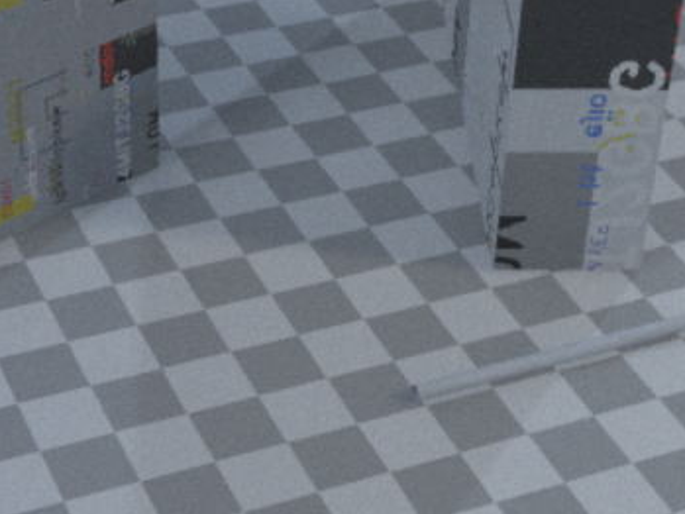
**Question:** how much behind the point at x=379, y=460 is the point at x=110, y=181
**Answer:** The range offset of the point at x=110, y=181 beyond the point at x=379, y=460 is 7.8 centimetres.

**Question:** how much behind the box at x=558, y=14 is the point at x=305, y=185
**Answer:** The range offset of the point at x=305, y=185 beyond the box at x=558, y=14 is 7.1 centimetres.

**Question:** Less than 100 centimetres between the lens and the point at x=511, y=261? (yes/no)
**Answer:** Yes.

